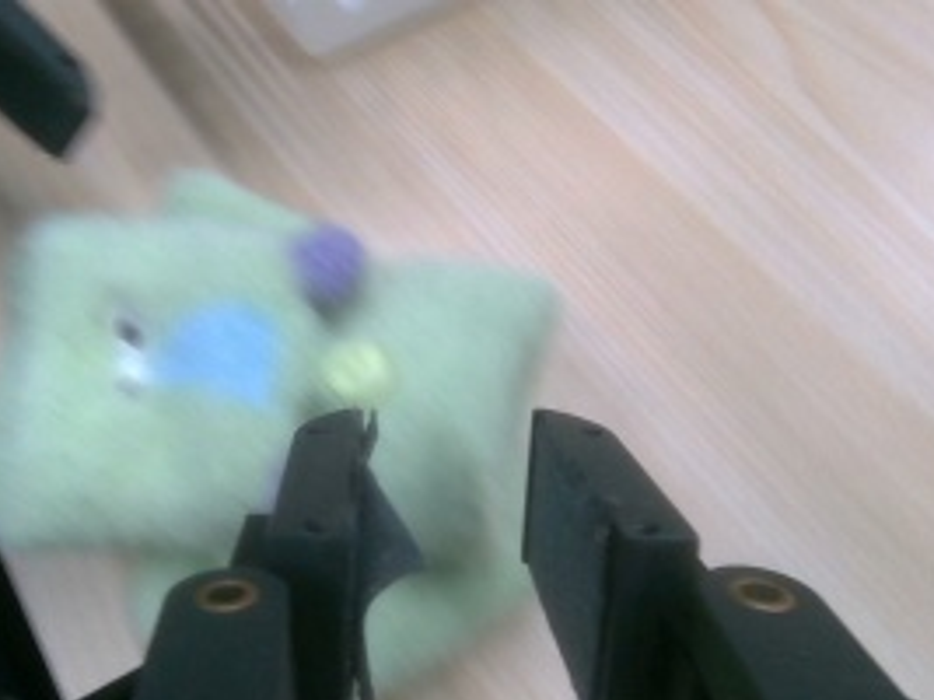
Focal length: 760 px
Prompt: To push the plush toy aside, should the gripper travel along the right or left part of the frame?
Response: left

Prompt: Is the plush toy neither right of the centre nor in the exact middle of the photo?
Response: yes

